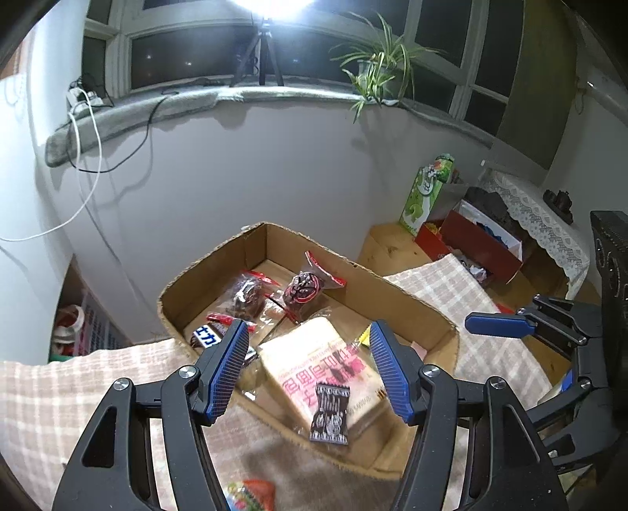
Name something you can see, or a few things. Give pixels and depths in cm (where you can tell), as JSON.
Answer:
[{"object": "cloth", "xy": [59, 393]}, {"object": "green carton", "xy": [422, 197], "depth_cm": 74.3}, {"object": "colourful candy bag", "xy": [251, 491]}, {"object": "small black packet", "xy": [330, 413], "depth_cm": 14.4}, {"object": "open cardboard box", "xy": [220, 256], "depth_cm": 24.3}]

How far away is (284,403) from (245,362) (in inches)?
1.84

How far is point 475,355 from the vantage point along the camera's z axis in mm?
244

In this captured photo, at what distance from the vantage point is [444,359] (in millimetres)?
194

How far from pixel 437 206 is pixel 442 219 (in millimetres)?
80

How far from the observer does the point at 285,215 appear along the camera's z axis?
640mm

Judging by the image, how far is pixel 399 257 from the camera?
739mm

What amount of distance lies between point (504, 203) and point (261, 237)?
1067 mm

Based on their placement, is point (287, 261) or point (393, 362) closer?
point (393, 362)

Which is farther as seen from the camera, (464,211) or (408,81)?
(464,211)

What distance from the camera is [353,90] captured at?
51.7cm

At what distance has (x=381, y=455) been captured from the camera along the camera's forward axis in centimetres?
15.6

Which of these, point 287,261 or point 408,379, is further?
point 287,261

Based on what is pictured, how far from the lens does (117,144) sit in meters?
0.328

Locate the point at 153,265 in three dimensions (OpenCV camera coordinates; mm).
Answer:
(-424, 11, 560)

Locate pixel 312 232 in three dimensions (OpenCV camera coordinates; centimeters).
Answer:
(0.8, -8.7, 72.5)

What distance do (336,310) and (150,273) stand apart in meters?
0.566

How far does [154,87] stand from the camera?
0.735m
